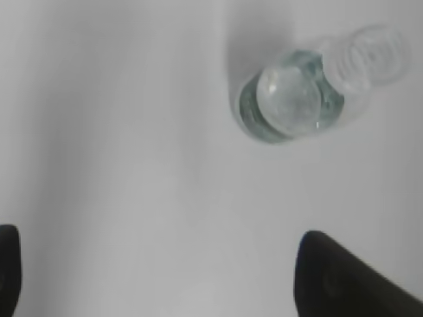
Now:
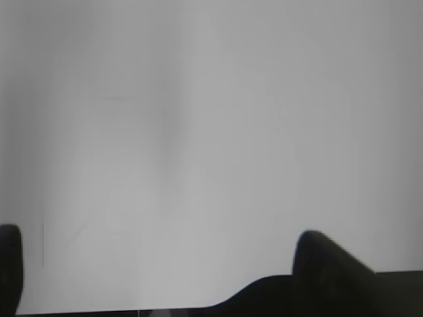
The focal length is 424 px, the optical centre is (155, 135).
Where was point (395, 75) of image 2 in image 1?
out of view
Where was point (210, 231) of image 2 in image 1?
out of view
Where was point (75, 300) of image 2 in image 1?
out of view
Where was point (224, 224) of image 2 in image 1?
out of view
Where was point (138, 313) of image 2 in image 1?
out of view
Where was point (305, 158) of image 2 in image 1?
out of view
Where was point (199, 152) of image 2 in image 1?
out of view
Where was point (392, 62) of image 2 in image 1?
out of view
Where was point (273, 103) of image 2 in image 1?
out of view
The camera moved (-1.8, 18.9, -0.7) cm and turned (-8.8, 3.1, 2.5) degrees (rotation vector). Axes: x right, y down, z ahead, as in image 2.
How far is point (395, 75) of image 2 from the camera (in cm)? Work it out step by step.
Same point in image 1: out of view, so can't triangulate
Depth by eye ≈ 37.0 cm
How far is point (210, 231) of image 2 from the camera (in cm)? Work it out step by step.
Same point in image 1: out of view, so can't triangulate
Depth by eye ≈ 35.7 cm
